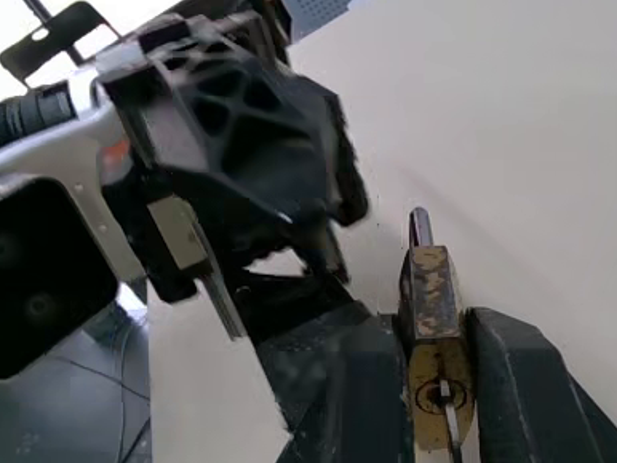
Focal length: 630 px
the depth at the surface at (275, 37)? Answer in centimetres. roughly 19.2 cm
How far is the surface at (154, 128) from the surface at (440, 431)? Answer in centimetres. roughly 7.5 cm
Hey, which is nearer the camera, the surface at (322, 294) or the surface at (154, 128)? the surface at (154, 128)
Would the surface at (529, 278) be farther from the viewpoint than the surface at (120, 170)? yes
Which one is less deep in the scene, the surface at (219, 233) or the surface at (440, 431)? the surface at (440, 431)
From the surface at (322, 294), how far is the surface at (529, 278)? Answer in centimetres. roughly 13.4 cm
